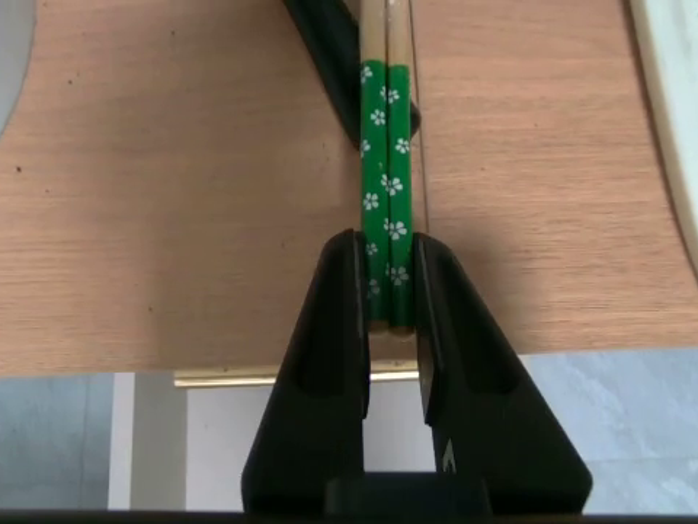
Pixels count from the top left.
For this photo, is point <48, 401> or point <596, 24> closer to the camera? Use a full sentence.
In the depth comparison of point <48, 401> and point <596, 24>, the closer one is point <596, 24>.

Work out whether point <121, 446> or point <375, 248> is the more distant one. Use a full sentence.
Of point <121, 446> and point <375, 248>, the one with the larger depth is point <121, 446>.

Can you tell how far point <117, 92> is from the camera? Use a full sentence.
Point <117, 92> lies at roughly 138 millimeters from the camera.

